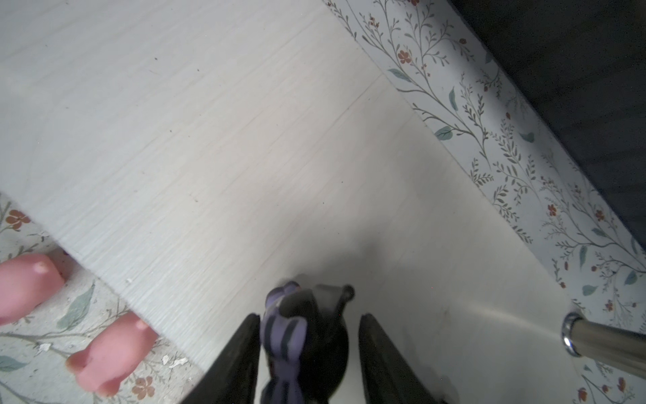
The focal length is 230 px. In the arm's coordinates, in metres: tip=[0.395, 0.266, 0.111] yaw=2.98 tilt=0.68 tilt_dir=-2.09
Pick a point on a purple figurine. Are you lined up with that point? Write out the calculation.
Purple figurine: at (283, 336)
Spot straight below the gripper: (308, 326)
Error right in the picture ≈ -0.014 m
Error up in the picture ≈ 0.006 m (measured in the arm's xy plane; from this camera angle, the point appears below the landing spot)
Picture right, in the arm's axes = (cos(yaw), sin(yaw)) = (cos(2.98), sin(2.98)) = (-0.987, 0.161)
Picture up, in the arm's axes = (-sin(yaw), cos(yaw)) = (-0.161, -0.987)
Move = error right × picture right + error up × picture up = -0.014 × (-0.987, 0.161) + 0.006 × (-0.161, -0.987) = (0.013, -0.008) m
Goal = tip + move = (0.395, 0.266) + (0.013, -0.008) = (0.408, 0.258) m
Distance to move = √(0.013² + (-0.008)²) = 0.015 m
Lined up (within 0.02 m)? 0.015 < 0.02, so yes
